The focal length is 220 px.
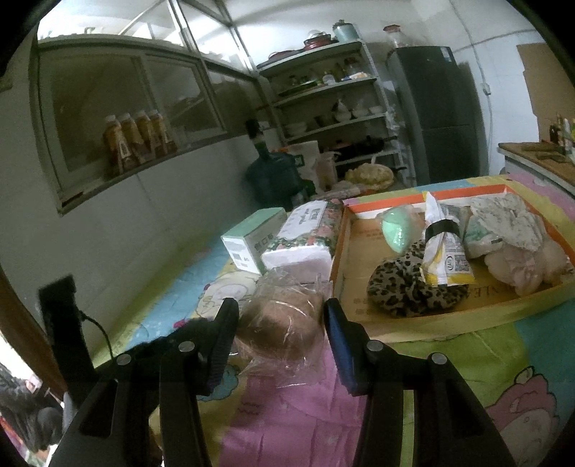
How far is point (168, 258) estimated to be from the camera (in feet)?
1.858

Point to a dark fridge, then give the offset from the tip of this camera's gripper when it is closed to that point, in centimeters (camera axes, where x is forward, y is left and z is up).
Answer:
(438, 108), offset (105.1, -124.1, 112.9)

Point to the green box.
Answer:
(251, 241)

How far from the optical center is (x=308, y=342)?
0.348 ft

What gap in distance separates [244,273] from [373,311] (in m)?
0.215

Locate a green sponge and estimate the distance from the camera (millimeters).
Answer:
[395,230], 233 millimeters

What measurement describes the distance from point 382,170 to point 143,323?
1257 mm

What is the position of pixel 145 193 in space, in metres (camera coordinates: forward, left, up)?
(0.518, 0.382, 0.144)

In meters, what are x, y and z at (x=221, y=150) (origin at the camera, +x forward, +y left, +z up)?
(0.922, 0.282, 0.434)

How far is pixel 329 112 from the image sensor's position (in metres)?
1.805

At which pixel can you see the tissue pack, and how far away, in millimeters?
[305,234], 253 millimeters

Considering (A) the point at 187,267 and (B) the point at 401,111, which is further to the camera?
(B) the point at 401,111

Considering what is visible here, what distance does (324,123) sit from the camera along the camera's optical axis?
69.67 inches

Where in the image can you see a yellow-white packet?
(445,252)

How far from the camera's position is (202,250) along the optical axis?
1.687 feet

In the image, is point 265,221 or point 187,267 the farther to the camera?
point 187,267

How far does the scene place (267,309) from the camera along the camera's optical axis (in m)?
0.115

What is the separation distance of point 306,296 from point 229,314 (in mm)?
43

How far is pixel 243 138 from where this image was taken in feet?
3.791

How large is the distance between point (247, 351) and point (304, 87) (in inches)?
80.26

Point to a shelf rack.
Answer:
(330,101)

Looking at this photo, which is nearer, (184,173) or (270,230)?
(270,230)

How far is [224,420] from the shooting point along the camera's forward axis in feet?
0.469
